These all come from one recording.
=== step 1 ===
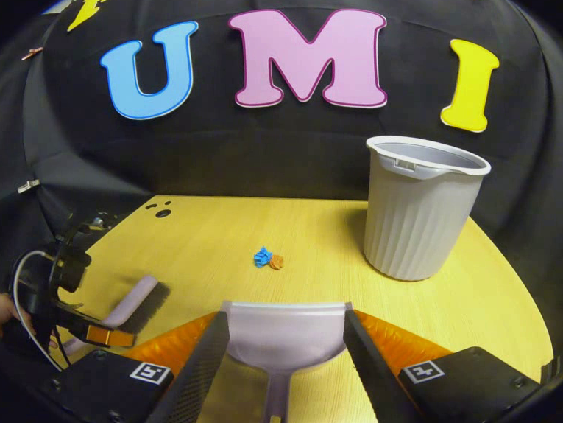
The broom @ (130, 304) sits 29.3 centimeters from the camera.
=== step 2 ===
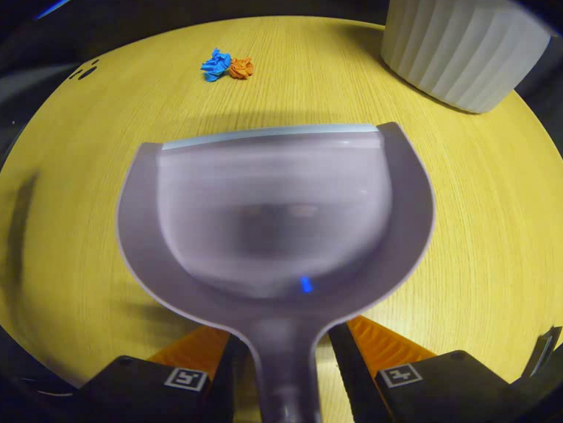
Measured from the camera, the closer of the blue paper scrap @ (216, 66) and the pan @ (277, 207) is the pan.
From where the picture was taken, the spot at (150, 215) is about 14.6 centimeters away.
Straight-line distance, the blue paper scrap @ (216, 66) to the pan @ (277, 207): 19.8 centimeters.
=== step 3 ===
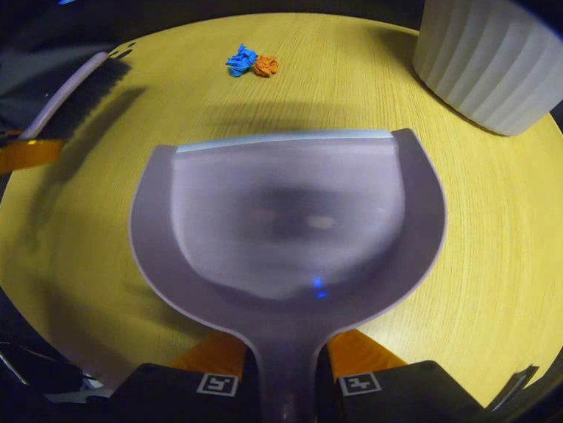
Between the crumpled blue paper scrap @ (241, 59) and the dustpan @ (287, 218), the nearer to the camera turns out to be the dustpan.
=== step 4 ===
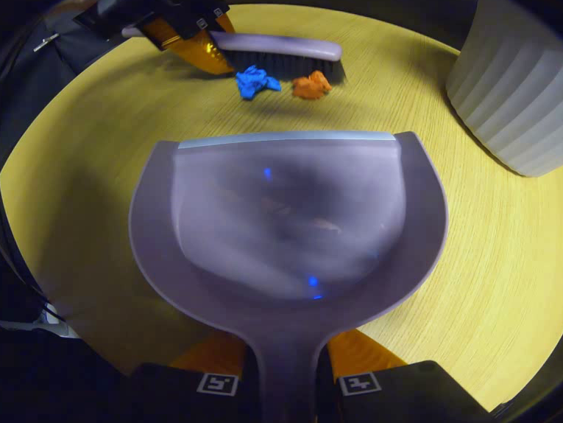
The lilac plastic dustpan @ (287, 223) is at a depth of 16.2 centimeters.
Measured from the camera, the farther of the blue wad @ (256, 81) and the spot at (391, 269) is the blue wad @ (256, 81).
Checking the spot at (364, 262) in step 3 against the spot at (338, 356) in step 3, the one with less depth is the spot at (338, 356) in step 3.
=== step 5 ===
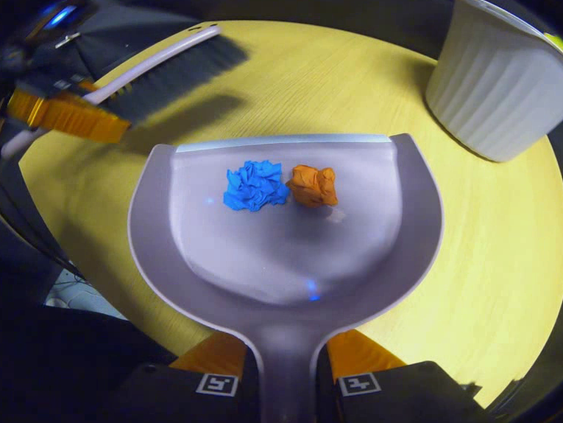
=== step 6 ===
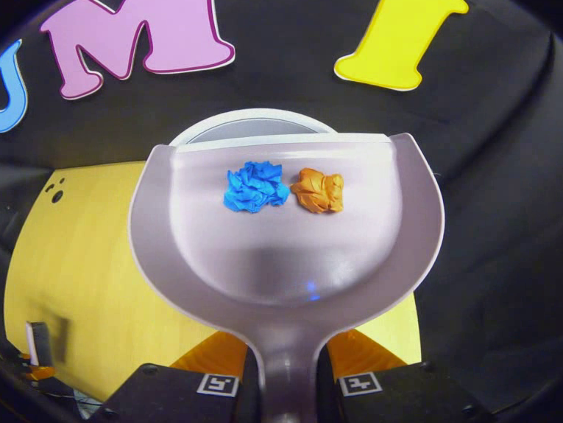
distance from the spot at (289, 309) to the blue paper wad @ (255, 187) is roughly 9.5 centimeters
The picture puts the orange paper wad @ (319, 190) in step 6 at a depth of 15.6 centimeters.
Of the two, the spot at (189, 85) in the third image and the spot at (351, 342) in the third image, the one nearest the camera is the spot at (351, 342) in the third image.
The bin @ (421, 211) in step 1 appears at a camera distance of 29.0 centimeters.
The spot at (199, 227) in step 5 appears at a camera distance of 17.6 centimeters.
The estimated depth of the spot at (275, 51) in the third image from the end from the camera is 17.4 centimeters.
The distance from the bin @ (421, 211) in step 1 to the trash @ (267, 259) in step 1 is 29.8 centimeters.
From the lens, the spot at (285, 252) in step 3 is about 15.4 centimeters away.
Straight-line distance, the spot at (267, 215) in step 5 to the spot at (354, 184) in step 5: 7.2 centimeters.
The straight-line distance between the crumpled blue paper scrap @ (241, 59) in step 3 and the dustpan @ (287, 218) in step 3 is 21.0 centimeters.
